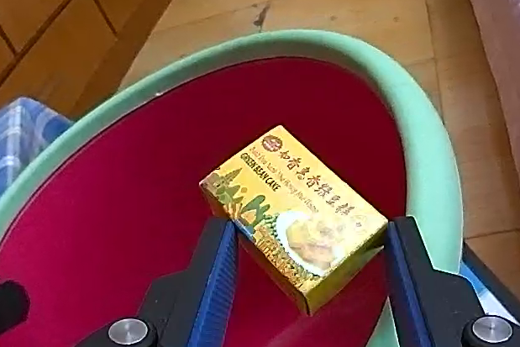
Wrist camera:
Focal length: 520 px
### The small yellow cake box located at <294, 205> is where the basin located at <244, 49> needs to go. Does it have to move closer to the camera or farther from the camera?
Closer

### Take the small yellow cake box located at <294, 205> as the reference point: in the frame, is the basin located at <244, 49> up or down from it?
Up

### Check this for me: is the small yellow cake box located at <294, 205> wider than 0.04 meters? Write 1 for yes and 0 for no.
0

